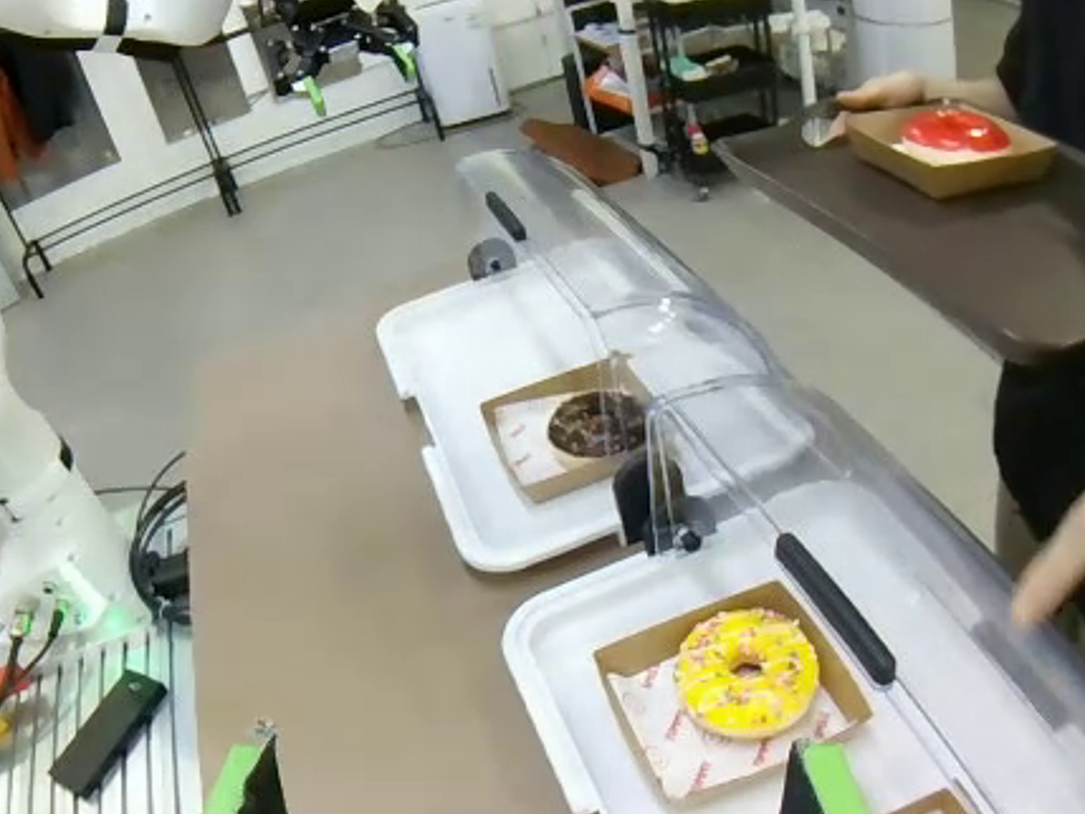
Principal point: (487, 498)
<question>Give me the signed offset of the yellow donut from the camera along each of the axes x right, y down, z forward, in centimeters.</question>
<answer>(15.5, 12.8, 55.5)</answer>
